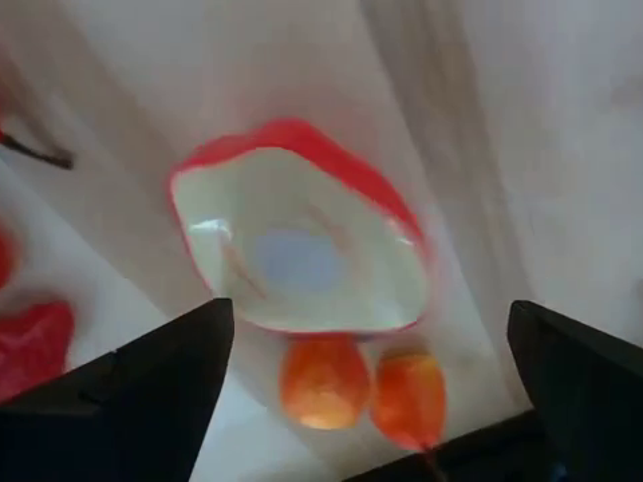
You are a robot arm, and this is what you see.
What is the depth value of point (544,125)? About 11.4 cm.
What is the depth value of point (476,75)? About 10.5 cm.
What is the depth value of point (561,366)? About 8.3 cm.
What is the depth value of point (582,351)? About 7.8 cm.
